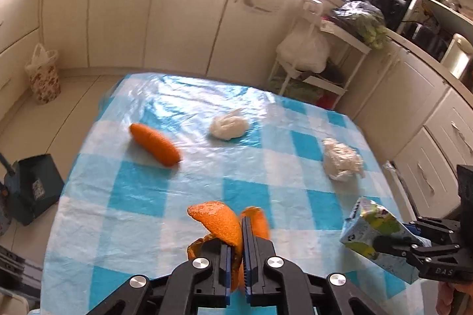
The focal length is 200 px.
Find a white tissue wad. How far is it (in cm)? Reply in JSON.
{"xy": [228, 125], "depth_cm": 25.4}
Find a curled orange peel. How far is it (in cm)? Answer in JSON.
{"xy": [219, 225], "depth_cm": 9.6}
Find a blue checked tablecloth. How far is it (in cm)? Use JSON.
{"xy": [155, 189], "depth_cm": 18.8}
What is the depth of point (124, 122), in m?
0.225
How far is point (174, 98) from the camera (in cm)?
28.0
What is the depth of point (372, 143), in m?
0.785
